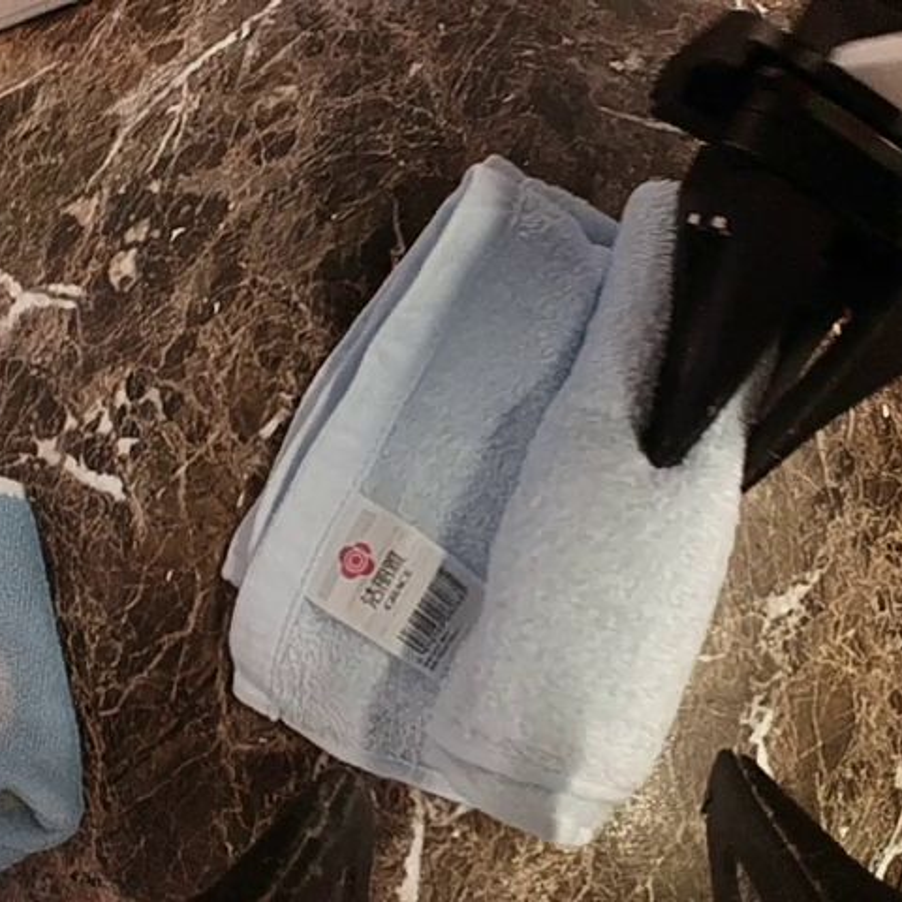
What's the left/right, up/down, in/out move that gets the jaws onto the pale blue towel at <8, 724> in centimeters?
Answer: left by 14.5 cm; down by 3.2 cm; forward by 2.2 cm
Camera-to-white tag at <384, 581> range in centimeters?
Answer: 15.9 cm
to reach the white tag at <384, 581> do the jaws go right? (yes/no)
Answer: no
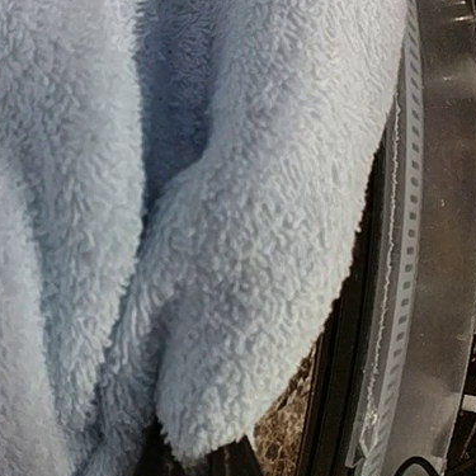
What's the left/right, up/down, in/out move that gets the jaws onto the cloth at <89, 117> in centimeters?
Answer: left by 1.7 cm; up by 7.2 cm; forward by 0.2 cm
